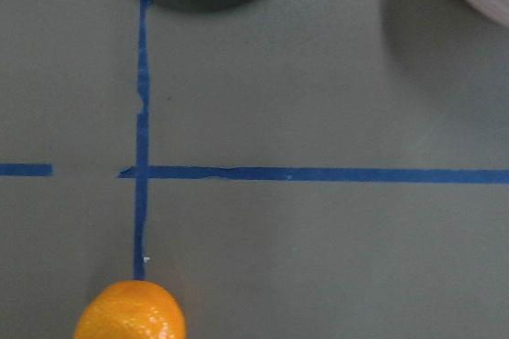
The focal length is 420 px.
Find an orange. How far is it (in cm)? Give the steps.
Location: (134, 314)
Edges: (83, 313), (182, 313)
Span in pixels = 182 − 83 = 99 px
Physical span ≈ 6.8 cm
Distance from the camera = focal length × physical span ÷ span in pixels = 420 × 6.8 ÷ 99 = 28.8 cm
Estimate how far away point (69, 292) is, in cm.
32.8
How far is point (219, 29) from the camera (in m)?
0.33
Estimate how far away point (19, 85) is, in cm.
34.1
